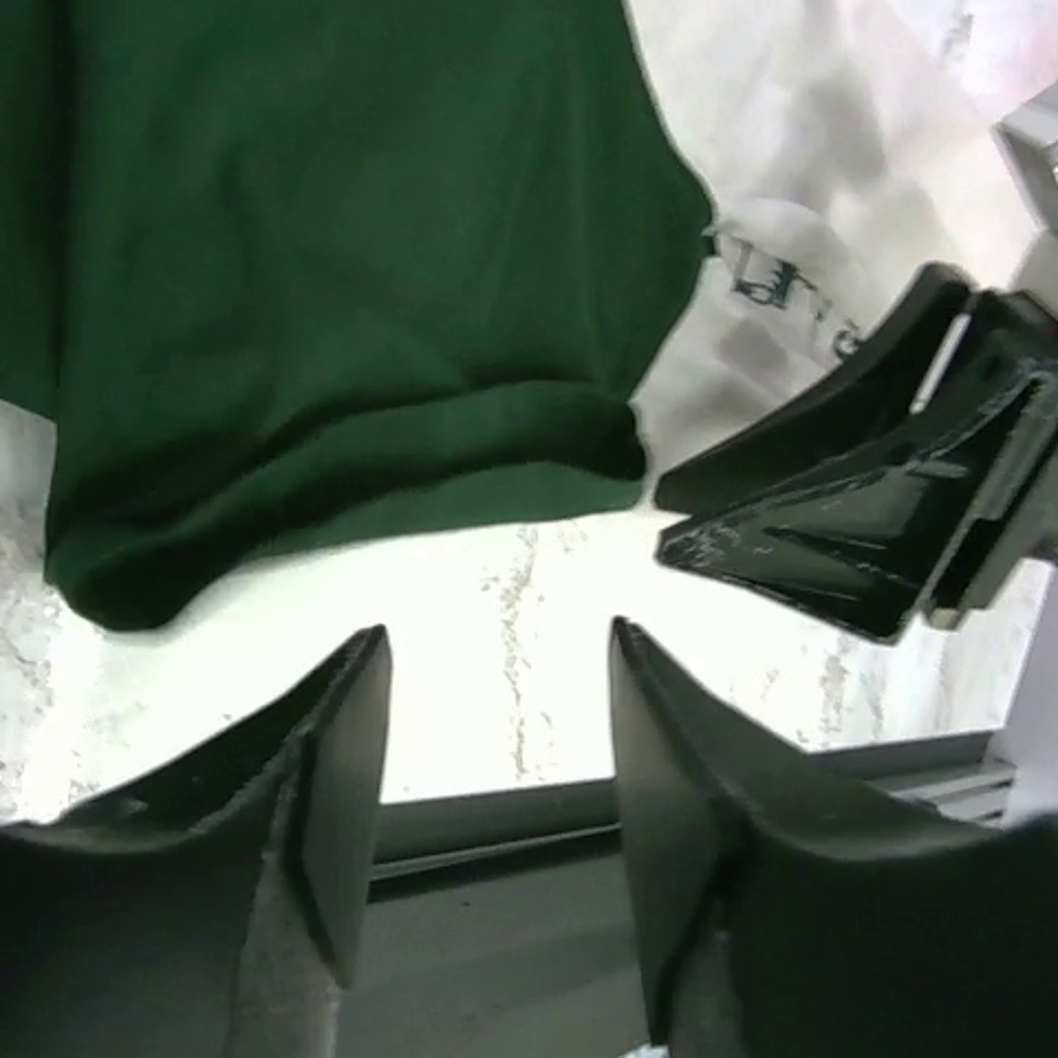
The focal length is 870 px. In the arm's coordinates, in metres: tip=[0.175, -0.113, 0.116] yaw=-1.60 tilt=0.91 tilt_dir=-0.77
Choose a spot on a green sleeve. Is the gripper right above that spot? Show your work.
Green sleeve: at (338, 285)
Where the gripper would land: (247, 531)
Gap right in the picture ≈ 0.031 m
Gap up in the picture ≈ 0.061 m
Picture right, in the arm's axes = (cos(yaw), sin(yaw)) = (cos(-1.60), sin(-1.60)) = (-0.029, -1.000)
Picture up, in the arm's axes = (-sin(yaw), cos(yaw)) = (1.000, -0.029)
Move = gap right × picture right + gap up × picture up = 0.031 × (-0.029, -1.000) + 0.061 × (1.000, -0.029) = (0.060, -0.033) m
Goal = tip + move = (0.175, -0.113) + (0.060, -0.033) = (0.235, -0.146) m
Length of the move = √(0.060² + (-0.033)²) = 0.068 m
Lined up (within 0.02 m)? 0.068 ≥ 0.02, so no
